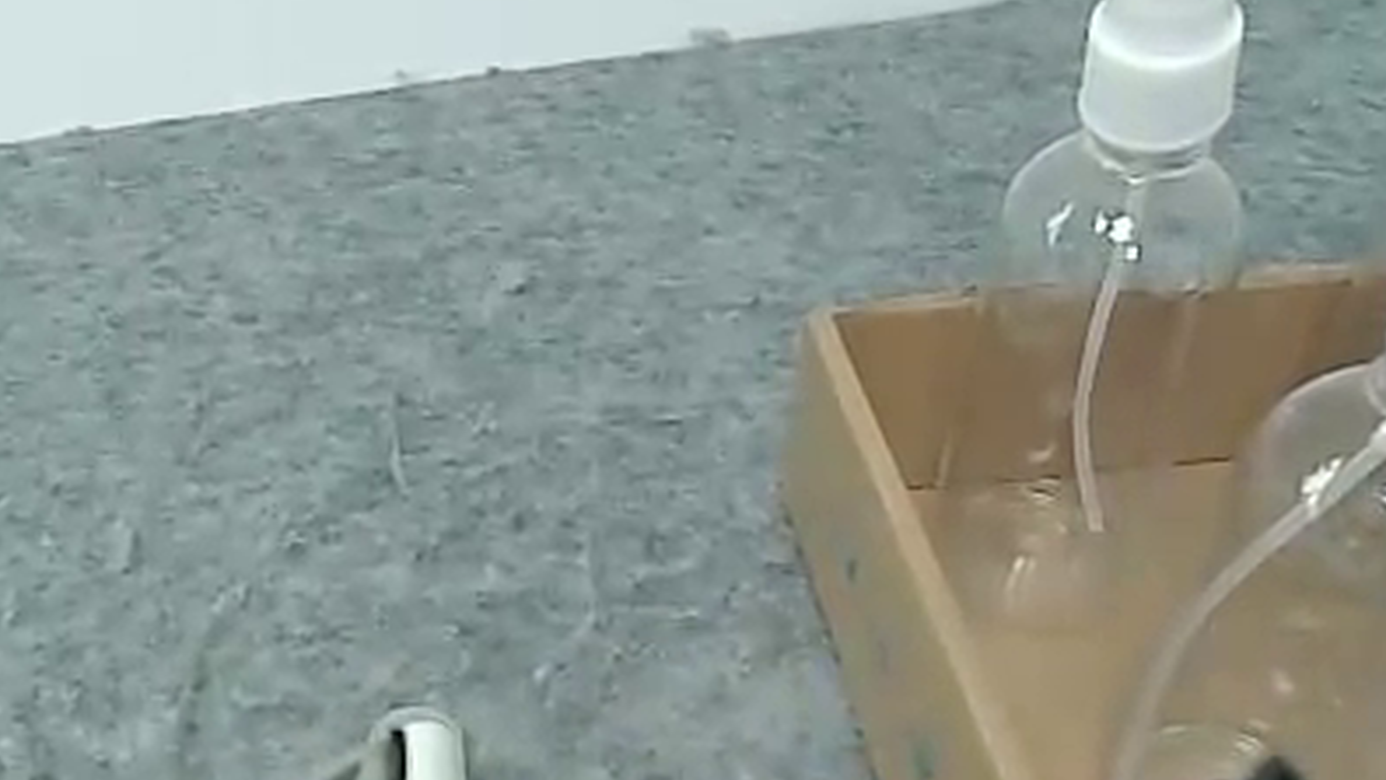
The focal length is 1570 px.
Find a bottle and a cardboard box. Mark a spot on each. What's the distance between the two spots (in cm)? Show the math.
Bottle: pixel (1125, 208), depth ≈ 26.1 cm
Cardboard box: pixel (985, 722), depth ≈ 23.7 cm
Difference in the image plane ≈ 8.7 cm
Depth difference = 26.1 - 23.7 = 2.4 cm
Straight-line distance = √(difference in the image plane² + depth difference²) = √(8.7² + 2.4²) = 9.0 cm
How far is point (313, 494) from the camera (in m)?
0.358
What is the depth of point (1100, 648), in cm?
31.7
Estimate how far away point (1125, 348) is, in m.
0.279
